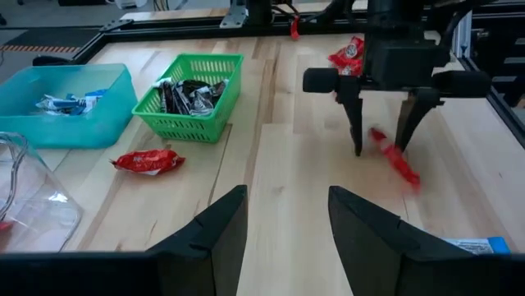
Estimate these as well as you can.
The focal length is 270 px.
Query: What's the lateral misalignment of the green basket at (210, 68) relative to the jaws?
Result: left: 0.100 m
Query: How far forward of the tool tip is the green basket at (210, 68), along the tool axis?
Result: about 0.353 m
